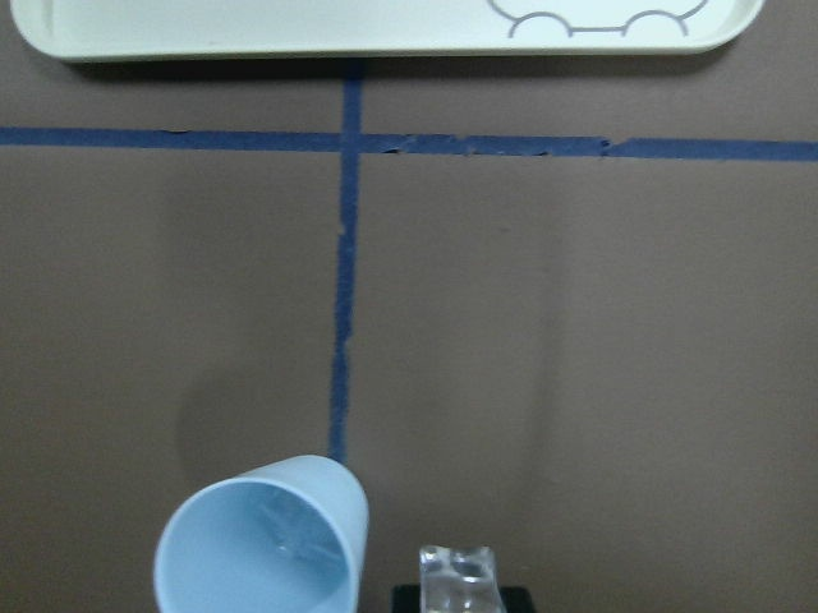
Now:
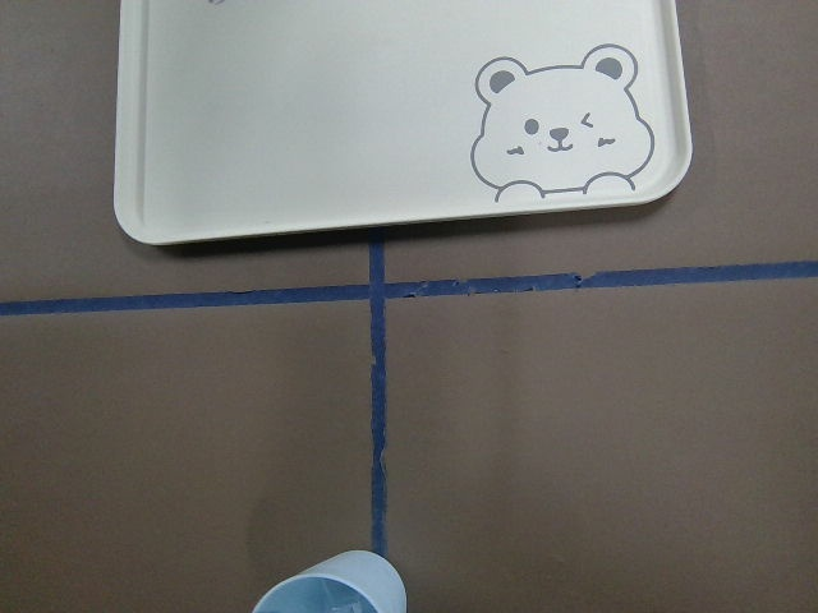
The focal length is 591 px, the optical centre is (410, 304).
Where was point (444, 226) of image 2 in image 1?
[442, 64]
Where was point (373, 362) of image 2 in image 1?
[341, 231]
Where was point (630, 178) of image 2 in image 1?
[683, 20]
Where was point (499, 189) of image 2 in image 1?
[515, 21]
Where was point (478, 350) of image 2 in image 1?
[472, 225]
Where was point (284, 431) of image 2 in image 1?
[226, 309]
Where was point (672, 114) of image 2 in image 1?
out of view
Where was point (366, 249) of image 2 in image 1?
[339, 88]
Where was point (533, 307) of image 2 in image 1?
[545, 176]
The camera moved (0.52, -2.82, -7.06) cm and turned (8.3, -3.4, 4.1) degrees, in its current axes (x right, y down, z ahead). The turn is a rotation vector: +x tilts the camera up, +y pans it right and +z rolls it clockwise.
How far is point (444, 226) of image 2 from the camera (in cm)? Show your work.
In image 1: (442, 64)
Lens distortion: small
Corrected for the turn = (442, 64) rotated by (-8.3, 3.4, -4.1) degrees = (461, 155)
Parallax in y = 155 - 226 = -71 px
Pixels from centre = 155 - 304 = -149 px
Depth = (focal length * move down - pixels from centre * move ahead) / parallax = (591 * (-2.82) - (-149) * (-7.06)) / (-71) = (-1666.62 - 1051.94) / (-71) = -2718.56 / (-71) = 38.3 cm
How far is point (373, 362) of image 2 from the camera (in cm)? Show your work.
In image 1: (341, 231)
Lens distortion: small
Corrected for the turn = (341, 231) rotated by (-8.3, 3.4, -4.1) degrees = (375, 321)
Parallax in y = 321 - 362 = -41 px
Pixels from centre = 321 - 304 = 17 px
Depth = (focal length * move down - pixels from centre * move ahead) / parallax = (591 * (-2.82) - 17 * (-7.06)) / (-41) = (-1666.62 - (-120.02)) / (-41) = -1546.6 / (-41) = 37.7 cm
